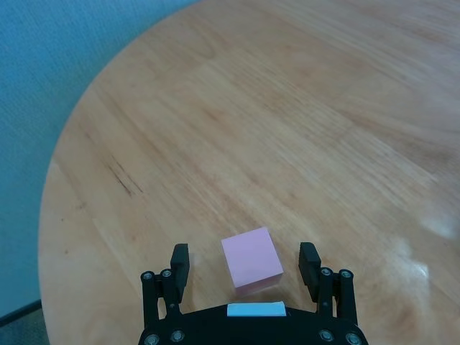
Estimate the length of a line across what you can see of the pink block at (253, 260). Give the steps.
Real size ~ 2.9 cm
Endpoints: (229, 268), (276, 253)
Apparent size = sqrt((276 - 229)**2 + (268 - 253)**2) = 49 px
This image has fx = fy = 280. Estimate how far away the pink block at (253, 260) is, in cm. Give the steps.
Depth = focal length * real size / apparent size = 280 * 2.9 / 49 = 16.6 cm
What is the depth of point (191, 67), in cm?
30.8
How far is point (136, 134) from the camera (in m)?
0.260
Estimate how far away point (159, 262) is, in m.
0.196
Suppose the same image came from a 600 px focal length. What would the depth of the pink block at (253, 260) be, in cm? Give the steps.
Depth = focal length * real size / apparent size = 600 * 2.9 / 49 = 35.5 cm
